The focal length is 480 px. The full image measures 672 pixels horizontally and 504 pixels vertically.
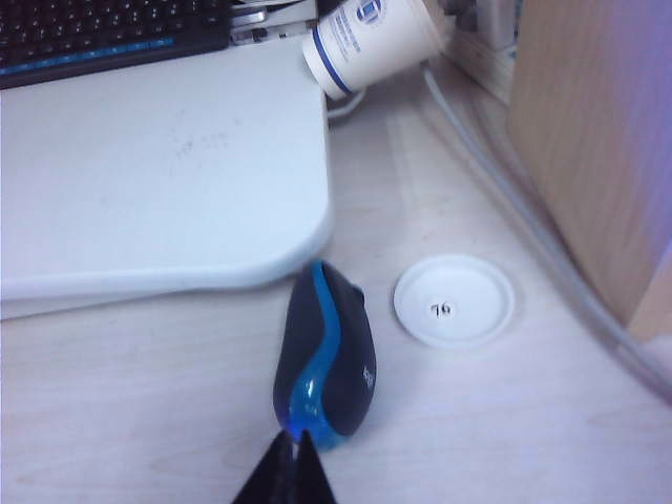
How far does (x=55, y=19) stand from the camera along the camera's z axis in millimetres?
453

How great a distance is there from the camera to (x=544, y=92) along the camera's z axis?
0.940 feet

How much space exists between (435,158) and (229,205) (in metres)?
0.166

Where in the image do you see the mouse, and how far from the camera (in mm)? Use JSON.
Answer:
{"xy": [327, 358], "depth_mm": 211}

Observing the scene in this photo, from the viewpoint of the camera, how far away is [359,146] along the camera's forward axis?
391mm

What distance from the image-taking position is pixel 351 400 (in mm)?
211

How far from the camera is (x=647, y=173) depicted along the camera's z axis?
0.197 m

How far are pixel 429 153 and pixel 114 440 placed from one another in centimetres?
28.3

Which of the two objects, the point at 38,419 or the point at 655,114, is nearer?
the point at 655,114

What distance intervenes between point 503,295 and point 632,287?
0.226ft

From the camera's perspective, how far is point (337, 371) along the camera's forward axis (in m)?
0.210

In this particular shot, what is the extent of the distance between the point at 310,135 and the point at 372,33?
8.5cm

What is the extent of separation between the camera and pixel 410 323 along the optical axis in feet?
0.894

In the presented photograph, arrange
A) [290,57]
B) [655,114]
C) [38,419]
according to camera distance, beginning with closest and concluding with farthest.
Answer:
[655,114], [38,419], [290,57]

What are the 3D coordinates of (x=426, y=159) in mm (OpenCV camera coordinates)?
(65, -70, 367)

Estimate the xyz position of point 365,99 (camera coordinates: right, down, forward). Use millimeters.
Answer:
(22, -138, 436)

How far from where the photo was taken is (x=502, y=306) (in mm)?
271

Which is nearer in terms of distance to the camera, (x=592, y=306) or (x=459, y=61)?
(x=592, y=306)
